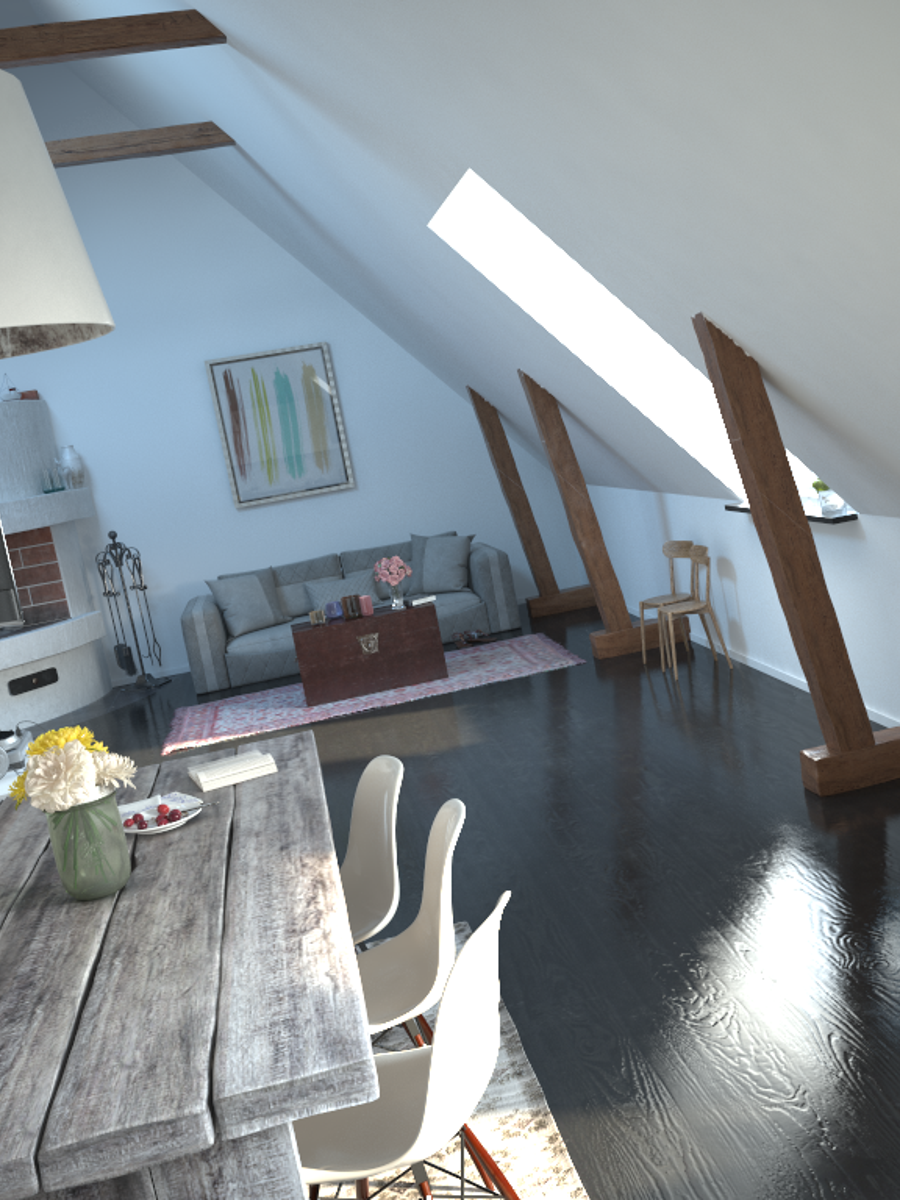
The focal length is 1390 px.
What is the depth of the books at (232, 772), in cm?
385.1
